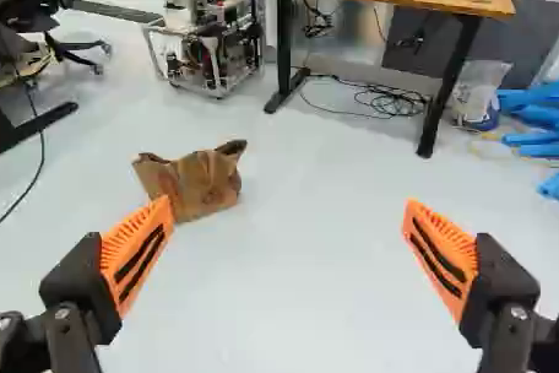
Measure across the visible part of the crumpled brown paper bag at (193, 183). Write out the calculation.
Real span ≈ 34.7 cm
Edge pixels: (145, 190), (239, 177)
Span in pixels = √((239 - 145)² + (190 - 177)²) = 95 px
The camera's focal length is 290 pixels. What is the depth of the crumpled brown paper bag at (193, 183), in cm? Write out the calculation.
Depth = focal length · real span / span in pixels = 290 · 34.7 / 95 = 105.9 cm
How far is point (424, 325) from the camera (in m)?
0.890
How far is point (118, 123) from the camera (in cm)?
164.1
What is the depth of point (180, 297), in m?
0.954
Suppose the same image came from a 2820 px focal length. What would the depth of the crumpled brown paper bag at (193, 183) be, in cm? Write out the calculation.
Depth = focal length · real span / span in pixels = 2820 · 34.7 / 95 = 1030.0 cm
